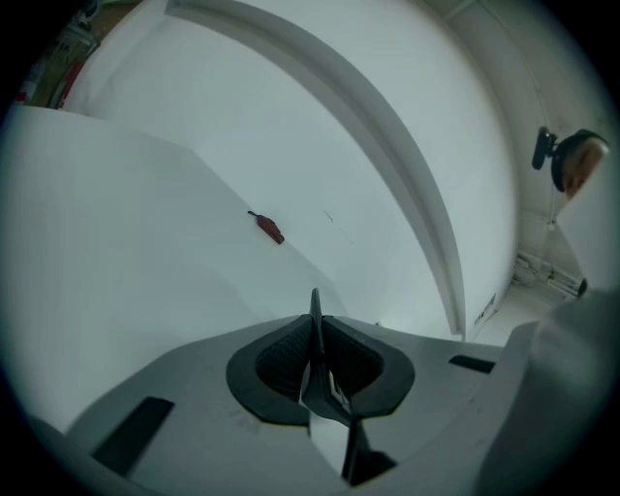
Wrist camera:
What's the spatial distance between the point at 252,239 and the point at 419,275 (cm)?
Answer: 99.8 centimeters.
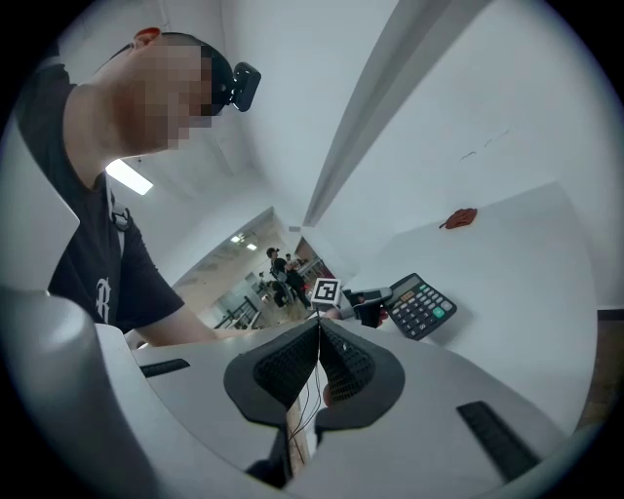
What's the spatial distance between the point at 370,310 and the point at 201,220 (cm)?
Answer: 266.9 centimeters.
